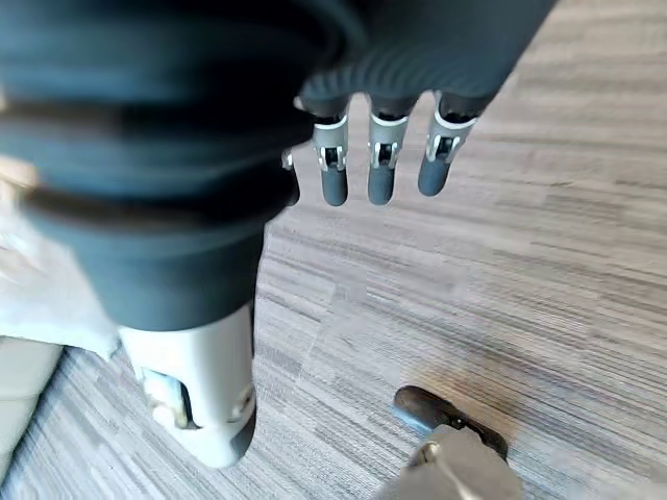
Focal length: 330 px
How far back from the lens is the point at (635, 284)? About 506 mm
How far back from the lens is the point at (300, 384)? About 710 mm
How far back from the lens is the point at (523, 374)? About 537 mm
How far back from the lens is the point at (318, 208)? About 838 mm
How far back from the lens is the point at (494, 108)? About 695 mm
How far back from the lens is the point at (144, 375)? About 60 mm
